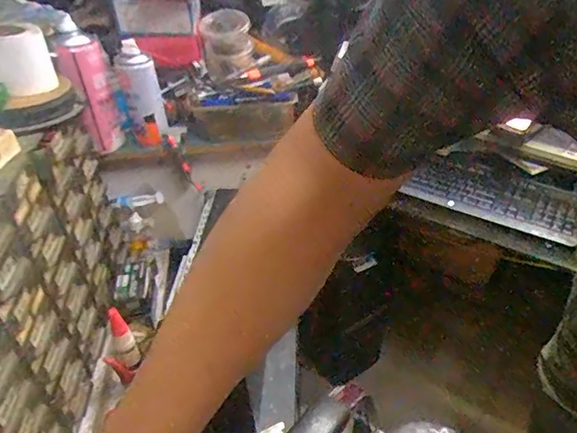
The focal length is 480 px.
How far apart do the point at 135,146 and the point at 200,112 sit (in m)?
0.121

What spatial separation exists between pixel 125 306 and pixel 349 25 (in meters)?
0.678

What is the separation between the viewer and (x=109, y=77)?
31.79 inches

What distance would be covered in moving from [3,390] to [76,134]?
1.335ft

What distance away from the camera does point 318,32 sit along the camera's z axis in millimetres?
998

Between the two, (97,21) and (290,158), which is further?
(97,21)

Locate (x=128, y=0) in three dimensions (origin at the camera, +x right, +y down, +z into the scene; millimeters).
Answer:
(-237, -328, 806)

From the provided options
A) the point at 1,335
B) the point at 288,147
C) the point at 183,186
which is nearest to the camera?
the point at 288,147

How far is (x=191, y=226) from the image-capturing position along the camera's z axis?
957 millimetres

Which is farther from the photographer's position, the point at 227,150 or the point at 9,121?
the point at 227,150

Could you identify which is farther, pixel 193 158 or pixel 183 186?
pixel 183 186

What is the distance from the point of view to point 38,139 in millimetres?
627

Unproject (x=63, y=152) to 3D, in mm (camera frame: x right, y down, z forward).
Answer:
(-270, -77, 652)

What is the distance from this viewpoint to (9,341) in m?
0.500

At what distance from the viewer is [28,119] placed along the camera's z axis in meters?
0.632

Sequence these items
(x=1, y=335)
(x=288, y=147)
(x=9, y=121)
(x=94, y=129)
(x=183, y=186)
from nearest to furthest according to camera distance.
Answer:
(x=288, y=147) → (x=1, y=335) → (x=9, y=121) → (x=94, y=129) → (x=183, y=186)

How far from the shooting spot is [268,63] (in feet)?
2.929

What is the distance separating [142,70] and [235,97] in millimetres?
140

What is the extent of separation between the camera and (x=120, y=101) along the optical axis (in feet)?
2.732

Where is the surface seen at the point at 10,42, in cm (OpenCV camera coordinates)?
(-31.9, -20.2, 63.8)

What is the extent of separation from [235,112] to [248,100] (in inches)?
1.17

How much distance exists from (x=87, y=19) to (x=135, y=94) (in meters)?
0.166

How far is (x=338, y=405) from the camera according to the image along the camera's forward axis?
543 mm
